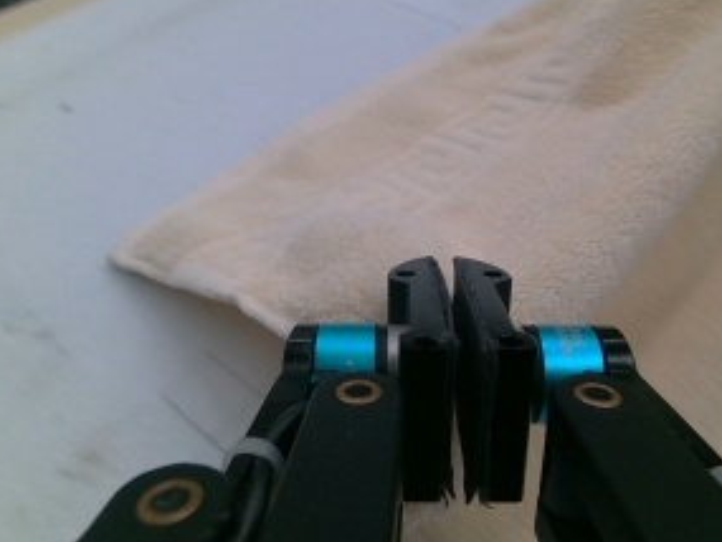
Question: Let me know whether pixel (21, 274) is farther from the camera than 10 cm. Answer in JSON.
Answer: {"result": true}

